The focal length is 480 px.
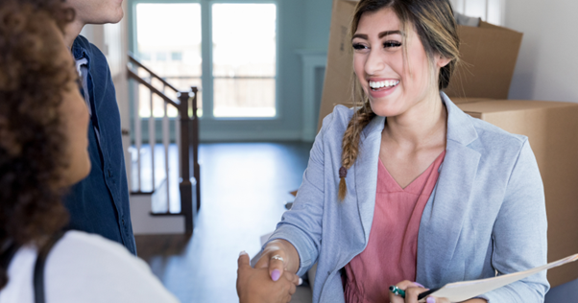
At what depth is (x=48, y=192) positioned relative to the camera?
48cm

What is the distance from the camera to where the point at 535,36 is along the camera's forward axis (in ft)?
5.94

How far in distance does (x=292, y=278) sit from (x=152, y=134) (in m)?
3.13

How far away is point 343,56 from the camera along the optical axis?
76.5 inches

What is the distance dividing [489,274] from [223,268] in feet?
7.35

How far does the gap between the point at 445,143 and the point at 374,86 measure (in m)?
0.23

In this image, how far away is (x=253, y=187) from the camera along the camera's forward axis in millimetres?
5023

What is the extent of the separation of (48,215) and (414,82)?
87 cm

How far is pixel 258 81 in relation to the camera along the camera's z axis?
790 cm

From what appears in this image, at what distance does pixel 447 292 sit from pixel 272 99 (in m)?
7.26

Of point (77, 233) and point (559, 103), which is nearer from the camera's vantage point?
point (77, 233)

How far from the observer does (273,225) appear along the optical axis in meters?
3.92

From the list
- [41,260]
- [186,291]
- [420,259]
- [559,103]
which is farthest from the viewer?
[186,291]

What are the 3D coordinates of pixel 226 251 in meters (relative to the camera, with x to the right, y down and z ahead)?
(-0.44, 0.71, 3.38)

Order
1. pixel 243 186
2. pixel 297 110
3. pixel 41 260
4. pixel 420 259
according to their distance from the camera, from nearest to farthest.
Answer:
pixel 41 260
pixel 420 259
pixel 243 186
pixel 297 110

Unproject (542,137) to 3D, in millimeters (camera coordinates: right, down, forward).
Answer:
(759, -42, 1429)

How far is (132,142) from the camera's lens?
6.57 m

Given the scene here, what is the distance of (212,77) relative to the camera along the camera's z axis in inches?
304

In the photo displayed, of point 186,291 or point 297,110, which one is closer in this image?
point 186,291

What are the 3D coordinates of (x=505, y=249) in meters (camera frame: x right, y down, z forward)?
(0.47, 0.21, 1.04)

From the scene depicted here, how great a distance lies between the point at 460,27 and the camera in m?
1.62

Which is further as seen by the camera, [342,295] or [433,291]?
[342,295]

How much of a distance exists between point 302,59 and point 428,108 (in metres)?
6.62
